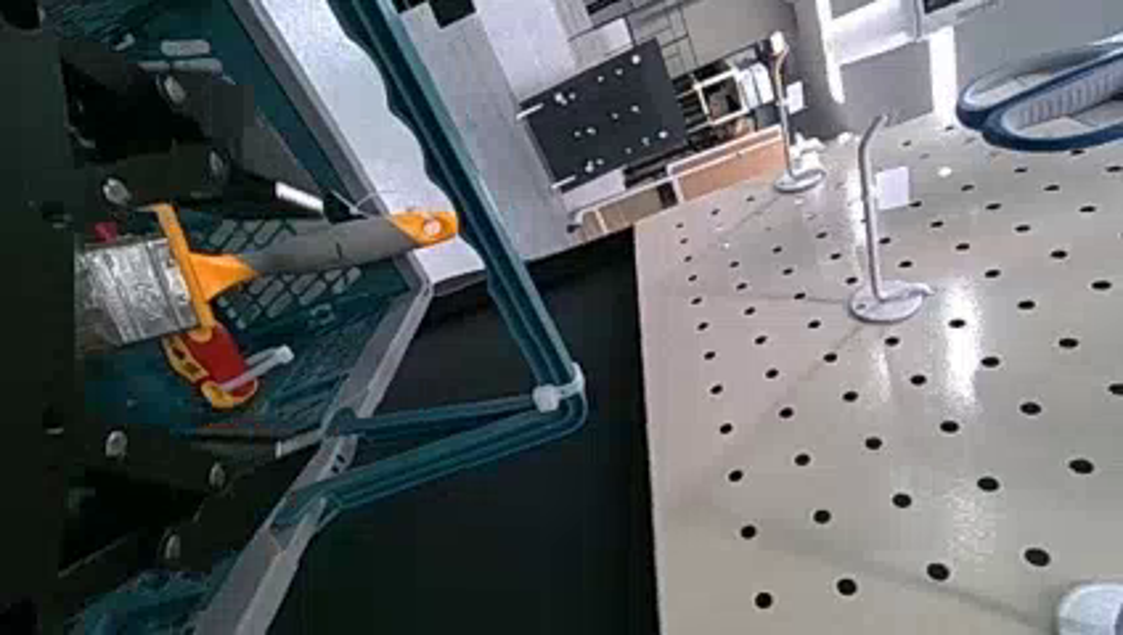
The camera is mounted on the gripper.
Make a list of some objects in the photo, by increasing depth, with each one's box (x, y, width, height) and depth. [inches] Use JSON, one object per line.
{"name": "teal plastic crate", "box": [74, 0, 514, 632], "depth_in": 8.1}
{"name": "white pegboard", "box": [636, 119, 487, 516], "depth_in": 8.5}
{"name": "metal peg hook", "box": [850, 114, 82, 209], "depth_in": 11.7}
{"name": "metal peg hook", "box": [771, 50, 55, 143], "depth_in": 17.4}

